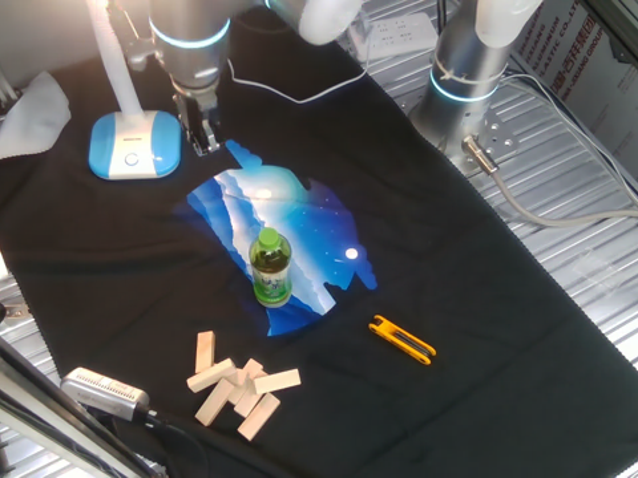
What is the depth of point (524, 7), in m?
0.911
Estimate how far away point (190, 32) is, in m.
0.727
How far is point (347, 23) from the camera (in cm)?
74.1
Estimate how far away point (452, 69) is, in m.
1.039
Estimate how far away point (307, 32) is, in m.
0.717
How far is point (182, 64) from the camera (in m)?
0.781
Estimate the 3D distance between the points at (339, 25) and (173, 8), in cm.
19.3
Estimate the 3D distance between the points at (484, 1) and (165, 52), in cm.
46.3
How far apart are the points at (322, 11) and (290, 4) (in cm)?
4.1
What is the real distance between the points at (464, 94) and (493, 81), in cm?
5.3
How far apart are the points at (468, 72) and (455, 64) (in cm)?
2.6
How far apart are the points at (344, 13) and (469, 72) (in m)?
0.384
